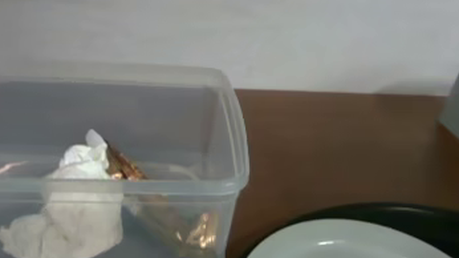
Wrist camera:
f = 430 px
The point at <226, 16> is 0.11 meters above the table.
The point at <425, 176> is 0.00 meters above the table.
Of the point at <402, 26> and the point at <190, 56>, the point at <190, 56> is lower.
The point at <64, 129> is 0.04 meters above the table.
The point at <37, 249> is 0.05 meters above the table.
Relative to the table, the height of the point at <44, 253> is 0.05 meters.
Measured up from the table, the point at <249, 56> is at 0.05 meters.
